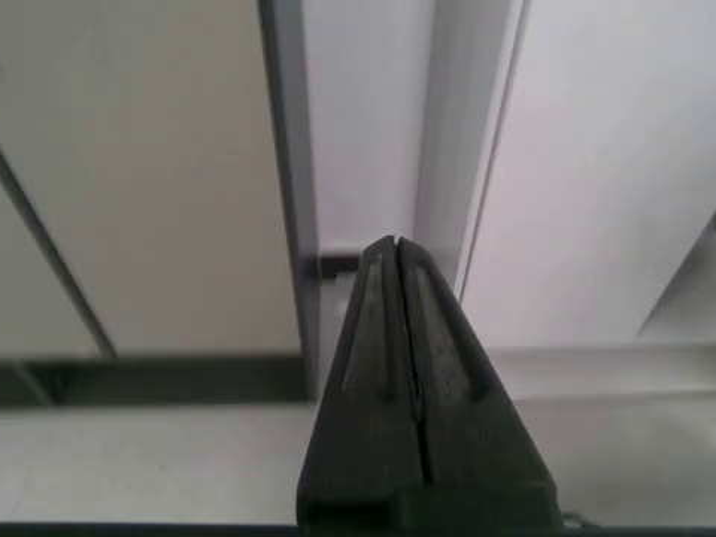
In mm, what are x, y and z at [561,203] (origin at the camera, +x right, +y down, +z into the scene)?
(191, -61, 461)

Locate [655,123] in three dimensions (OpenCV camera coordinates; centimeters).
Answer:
(24.8, -12.1, 40.7)

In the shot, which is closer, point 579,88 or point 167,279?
point 579,88

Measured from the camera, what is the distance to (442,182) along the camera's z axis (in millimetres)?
568

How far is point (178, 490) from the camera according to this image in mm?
595

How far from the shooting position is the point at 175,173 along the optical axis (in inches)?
16.54

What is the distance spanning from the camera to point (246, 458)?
62.3 cm

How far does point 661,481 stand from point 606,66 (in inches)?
21.07

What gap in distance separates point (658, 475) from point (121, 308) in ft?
2.275

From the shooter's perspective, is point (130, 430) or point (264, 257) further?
point (130, 430)

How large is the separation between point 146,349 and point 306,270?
0.214 m

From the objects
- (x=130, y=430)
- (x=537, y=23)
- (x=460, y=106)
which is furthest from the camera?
(x=130, y=430)

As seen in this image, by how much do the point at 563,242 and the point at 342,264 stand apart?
41.4 cm

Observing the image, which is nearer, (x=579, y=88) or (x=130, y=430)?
(x=579, y=88)

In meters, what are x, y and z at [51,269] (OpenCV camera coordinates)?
(-0.307, 0.001, 0.484)

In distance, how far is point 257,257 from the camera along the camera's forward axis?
48.8 cm

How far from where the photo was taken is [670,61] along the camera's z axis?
0.372 m

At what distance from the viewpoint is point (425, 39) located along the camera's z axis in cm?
58.9

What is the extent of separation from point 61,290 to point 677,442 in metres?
0.790

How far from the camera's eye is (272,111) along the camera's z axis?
0.388m

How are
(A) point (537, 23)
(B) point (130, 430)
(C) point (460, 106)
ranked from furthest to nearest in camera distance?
(B) point (130, 430)
(C) point (460, 106)
(A) point (537, 23)

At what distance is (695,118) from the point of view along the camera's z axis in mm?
406

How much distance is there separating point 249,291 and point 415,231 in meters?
0.333
